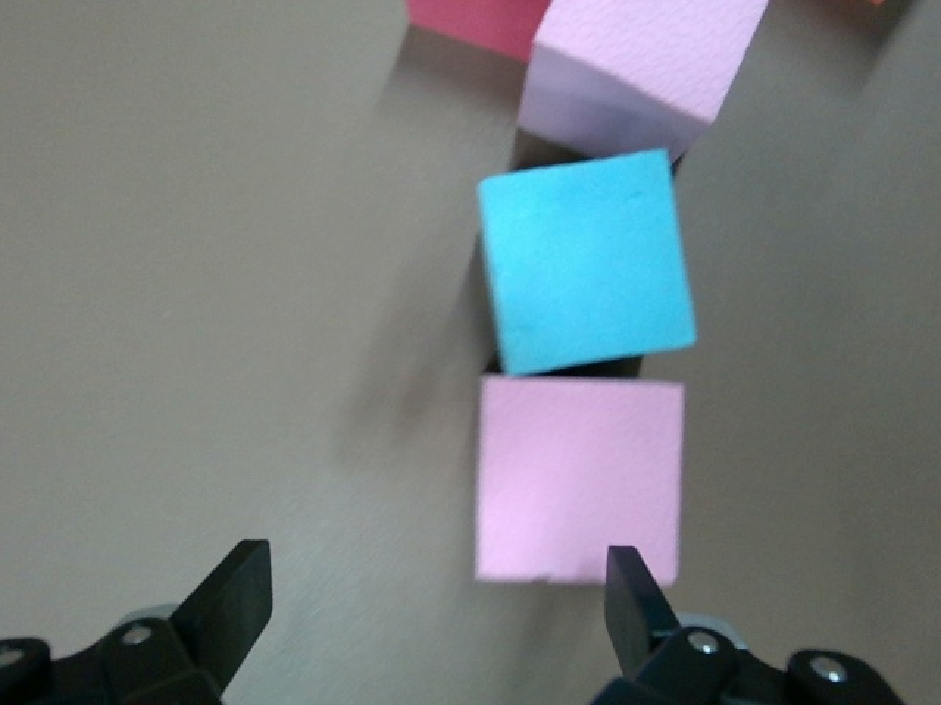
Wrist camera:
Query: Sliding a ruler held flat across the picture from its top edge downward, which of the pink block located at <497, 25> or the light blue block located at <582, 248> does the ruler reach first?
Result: The pink block.
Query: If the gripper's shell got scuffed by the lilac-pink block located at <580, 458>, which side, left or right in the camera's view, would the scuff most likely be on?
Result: Right.
